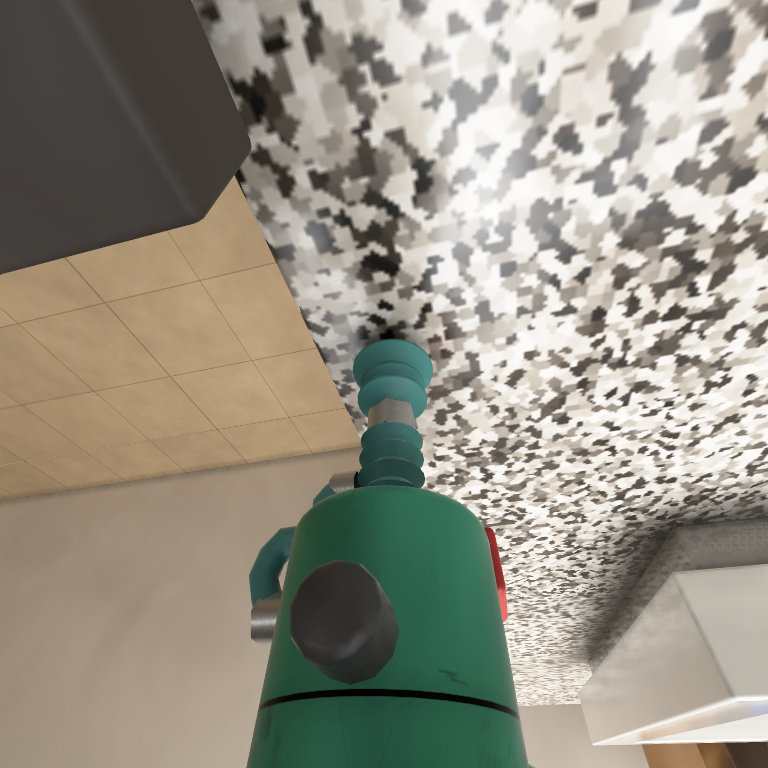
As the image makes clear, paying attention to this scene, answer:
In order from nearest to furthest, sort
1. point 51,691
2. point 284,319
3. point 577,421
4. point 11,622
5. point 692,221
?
point 692,221
point 577,421
point 284,319
point 51,691
point 11,622

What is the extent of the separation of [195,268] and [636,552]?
119.1cm

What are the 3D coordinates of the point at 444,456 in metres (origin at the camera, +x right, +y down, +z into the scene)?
(0.027, 0.032, 0.175)

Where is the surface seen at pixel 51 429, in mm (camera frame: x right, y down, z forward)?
(-1366, 187, 1642)

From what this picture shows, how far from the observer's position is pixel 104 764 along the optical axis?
3.848ft

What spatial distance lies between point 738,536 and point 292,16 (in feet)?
0.961

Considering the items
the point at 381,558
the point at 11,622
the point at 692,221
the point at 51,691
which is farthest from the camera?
the point at 11,622

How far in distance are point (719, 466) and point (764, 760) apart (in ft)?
2.310

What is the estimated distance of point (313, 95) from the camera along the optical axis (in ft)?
0.266

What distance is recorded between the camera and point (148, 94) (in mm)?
42

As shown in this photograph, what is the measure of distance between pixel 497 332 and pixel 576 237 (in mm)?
34

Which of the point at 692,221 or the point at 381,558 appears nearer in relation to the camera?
the point at 381,558

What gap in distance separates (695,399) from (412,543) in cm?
14.3

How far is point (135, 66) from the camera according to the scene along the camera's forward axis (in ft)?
0.135

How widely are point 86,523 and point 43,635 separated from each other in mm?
451

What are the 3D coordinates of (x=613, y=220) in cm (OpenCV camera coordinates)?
(5.8, -4.1, 10.0)

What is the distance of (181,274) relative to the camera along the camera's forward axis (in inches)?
44.73

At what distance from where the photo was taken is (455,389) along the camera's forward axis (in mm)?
144

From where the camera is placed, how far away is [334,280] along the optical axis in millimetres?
112

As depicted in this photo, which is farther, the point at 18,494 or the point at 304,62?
the point at 18,494

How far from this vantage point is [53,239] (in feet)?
0.166

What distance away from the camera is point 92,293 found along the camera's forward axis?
117.9 centimetres
